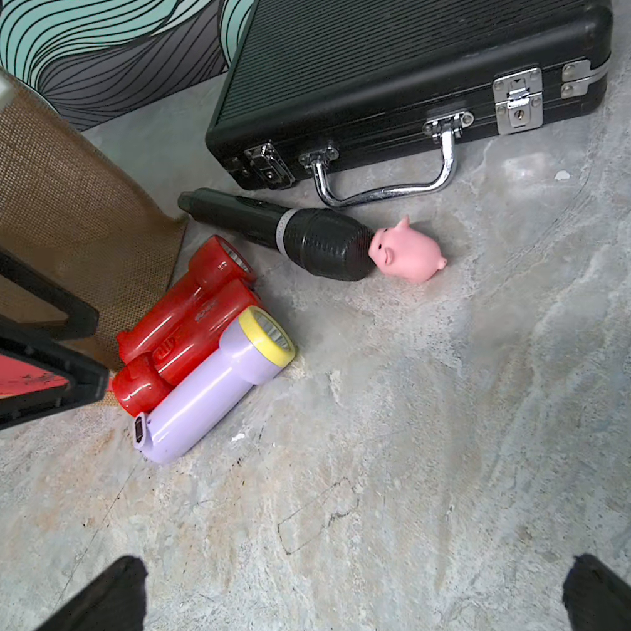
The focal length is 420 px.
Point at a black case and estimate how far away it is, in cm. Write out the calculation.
Pixel: (374, 49)
Edges: (227, 78), (604, 78)
Apparent size = 604 - 227 = 377 px
Physical size: about 29.7 cm
Distance from the camera = focal length * physical size / apparent size = 420 * 29.7 / 377 = 33.1 cm
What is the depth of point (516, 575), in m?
0.20
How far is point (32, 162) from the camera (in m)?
0.31
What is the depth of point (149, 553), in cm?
29.5
